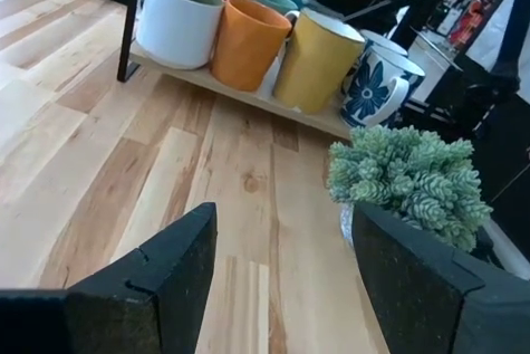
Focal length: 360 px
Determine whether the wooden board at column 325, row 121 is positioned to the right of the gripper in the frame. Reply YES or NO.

YES

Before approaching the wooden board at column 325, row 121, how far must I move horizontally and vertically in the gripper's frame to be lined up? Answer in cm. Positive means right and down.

8.6, 7.2

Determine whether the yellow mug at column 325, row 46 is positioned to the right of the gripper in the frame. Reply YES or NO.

YES

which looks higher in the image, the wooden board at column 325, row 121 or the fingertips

the wooden board at column 325, row 121

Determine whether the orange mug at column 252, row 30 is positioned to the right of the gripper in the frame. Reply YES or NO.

NO

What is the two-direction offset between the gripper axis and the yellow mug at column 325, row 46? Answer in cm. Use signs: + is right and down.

7.3, -3.2

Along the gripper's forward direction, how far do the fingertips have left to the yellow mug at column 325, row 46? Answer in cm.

36.7

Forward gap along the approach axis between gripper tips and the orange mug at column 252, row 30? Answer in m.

0.360

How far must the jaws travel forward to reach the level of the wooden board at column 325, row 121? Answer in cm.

40.7

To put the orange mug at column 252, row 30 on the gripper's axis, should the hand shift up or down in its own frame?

up

